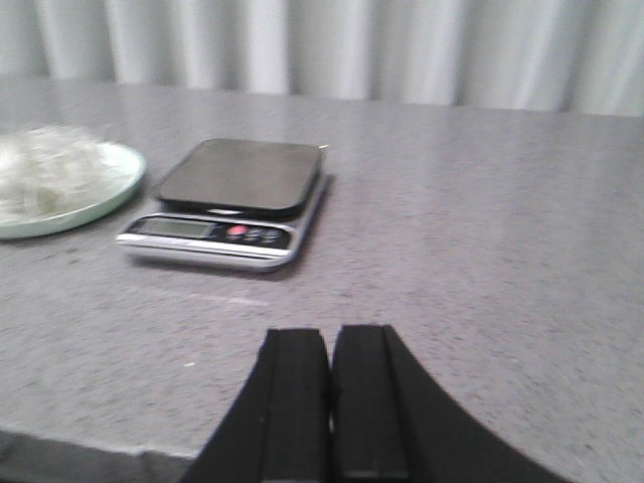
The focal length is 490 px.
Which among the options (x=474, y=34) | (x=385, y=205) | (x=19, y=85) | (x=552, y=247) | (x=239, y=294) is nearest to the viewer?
(x=239, y=294)

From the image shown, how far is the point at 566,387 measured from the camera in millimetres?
299

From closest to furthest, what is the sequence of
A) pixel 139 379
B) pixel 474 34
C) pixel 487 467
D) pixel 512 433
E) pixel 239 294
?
1. pixel 487 467
2. pixel 512 433
3. pixel 139 379
4. pixel 239 294
5. pixel 474 34

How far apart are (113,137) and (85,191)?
229 mm

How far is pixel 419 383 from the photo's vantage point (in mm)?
86

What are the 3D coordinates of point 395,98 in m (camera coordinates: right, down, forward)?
(0.124, -0.211, 0.796)

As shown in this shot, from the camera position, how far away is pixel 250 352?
1.056 feet

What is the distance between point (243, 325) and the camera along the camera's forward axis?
34.3 cm

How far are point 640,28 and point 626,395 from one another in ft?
1.92

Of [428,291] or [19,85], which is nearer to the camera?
[428,291]

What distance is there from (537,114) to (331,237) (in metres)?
0.46

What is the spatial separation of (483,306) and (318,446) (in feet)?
1.03

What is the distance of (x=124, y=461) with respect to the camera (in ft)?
0.87

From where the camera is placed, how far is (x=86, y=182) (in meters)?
0.45

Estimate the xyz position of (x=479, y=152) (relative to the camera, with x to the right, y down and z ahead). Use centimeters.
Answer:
(19.8, -9.6, 61.4)

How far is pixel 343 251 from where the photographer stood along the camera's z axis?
0.42m

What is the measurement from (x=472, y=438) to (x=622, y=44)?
2.591 feet

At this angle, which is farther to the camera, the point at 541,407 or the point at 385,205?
the point at 385,205

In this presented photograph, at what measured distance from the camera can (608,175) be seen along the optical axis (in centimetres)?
55.5

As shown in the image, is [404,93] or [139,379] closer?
[139,379]

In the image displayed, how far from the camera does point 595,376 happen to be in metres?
0.31

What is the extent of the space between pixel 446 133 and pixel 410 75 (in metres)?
0.16

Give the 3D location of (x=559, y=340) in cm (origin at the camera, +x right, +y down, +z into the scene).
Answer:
(16.1, 7.4, 33.3)
